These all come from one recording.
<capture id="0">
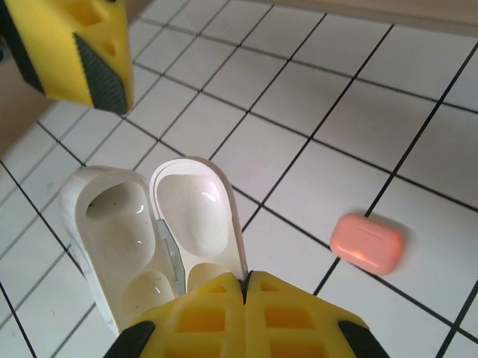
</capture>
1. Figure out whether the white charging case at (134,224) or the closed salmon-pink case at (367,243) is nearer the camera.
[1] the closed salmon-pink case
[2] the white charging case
2
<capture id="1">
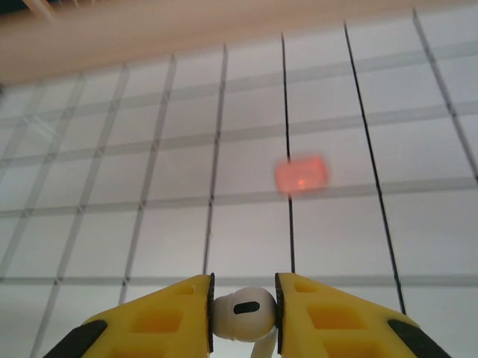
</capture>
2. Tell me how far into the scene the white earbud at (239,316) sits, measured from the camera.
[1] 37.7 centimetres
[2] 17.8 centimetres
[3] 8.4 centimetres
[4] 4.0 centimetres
3
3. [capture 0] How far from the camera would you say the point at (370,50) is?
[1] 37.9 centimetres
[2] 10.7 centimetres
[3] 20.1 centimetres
1
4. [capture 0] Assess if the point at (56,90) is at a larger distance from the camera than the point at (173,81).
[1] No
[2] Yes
1
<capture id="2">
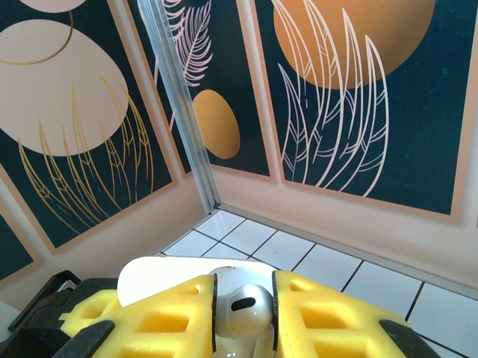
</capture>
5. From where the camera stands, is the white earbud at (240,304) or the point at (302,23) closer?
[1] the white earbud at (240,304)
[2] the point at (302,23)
1
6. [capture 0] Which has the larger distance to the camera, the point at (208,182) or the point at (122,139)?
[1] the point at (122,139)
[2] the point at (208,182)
1
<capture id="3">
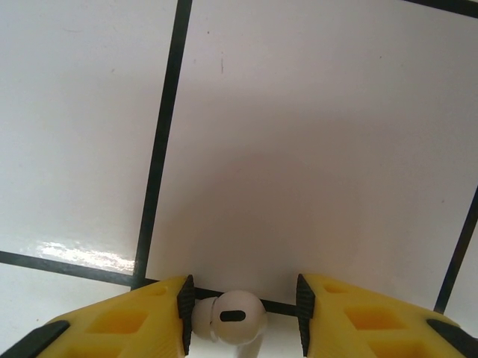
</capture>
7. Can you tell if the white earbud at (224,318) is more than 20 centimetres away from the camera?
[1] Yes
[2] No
2
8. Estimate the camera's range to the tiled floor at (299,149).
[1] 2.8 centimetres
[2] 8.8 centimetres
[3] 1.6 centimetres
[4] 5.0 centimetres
2
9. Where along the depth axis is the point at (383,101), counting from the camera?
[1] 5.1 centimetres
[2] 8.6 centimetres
2
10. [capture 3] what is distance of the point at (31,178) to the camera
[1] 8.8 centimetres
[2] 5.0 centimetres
1
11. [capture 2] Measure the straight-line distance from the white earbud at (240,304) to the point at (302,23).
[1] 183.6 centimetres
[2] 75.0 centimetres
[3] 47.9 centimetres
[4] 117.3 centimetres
3
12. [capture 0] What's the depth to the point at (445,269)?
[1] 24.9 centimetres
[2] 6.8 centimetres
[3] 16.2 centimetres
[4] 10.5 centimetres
1
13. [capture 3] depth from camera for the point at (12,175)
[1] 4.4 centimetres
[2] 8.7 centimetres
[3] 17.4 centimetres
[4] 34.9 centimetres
2
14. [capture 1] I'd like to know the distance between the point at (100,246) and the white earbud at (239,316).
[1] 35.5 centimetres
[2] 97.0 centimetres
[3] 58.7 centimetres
1
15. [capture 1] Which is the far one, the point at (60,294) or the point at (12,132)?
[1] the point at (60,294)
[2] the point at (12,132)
2
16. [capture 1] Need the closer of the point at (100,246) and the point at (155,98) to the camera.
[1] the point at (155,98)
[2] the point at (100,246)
2
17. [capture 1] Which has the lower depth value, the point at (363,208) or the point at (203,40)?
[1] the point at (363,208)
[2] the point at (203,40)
1
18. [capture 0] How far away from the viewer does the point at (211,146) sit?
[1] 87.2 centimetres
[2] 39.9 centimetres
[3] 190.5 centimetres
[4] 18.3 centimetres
2
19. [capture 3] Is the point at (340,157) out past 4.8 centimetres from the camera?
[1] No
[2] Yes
2
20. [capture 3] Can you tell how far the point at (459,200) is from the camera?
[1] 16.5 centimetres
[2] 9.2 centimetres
2
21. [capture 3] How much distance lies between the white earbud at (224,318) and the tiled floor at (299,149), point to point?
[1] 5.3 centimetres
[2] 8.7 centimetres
1
